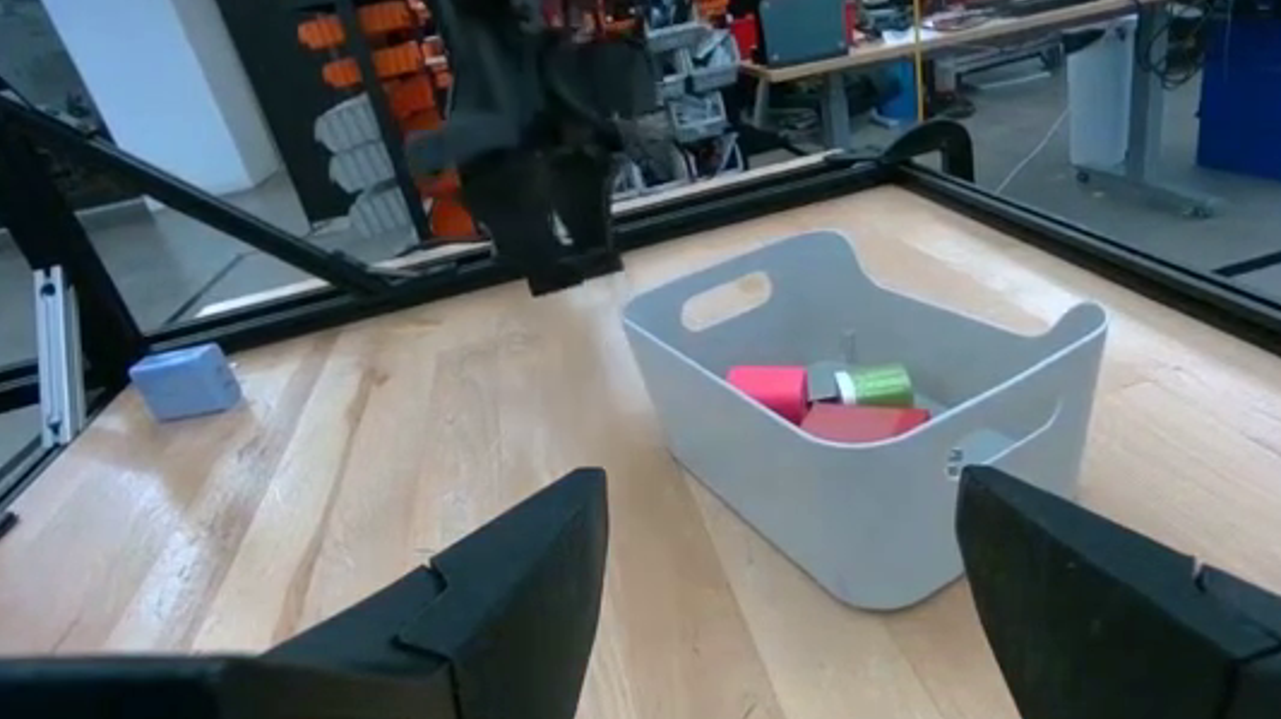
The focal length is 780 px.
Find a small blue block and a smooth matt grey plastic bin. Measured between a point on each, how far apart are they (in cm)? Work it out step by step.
Small blue block: at (186, 381), depth ≈ 56.6 cm
Smooth matt grey plastic bin: at (849, 503), depth ≈ 25.9 cm
Difference in the image plane ≈ 43.0 cm
Depth difference = 56.6 - 25.9 = 30.7 cm
Total distance = √(difference in the image plane² + depth difference²) = √(43.0² + 30.7²) = 52.8 cm
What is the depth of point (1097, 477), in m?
0.334
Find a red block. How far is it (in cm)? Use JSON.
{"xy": [775, 385], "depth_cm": 38.8}
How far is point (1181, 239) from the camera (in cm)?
261.6
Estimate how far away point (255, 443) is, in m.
0.521
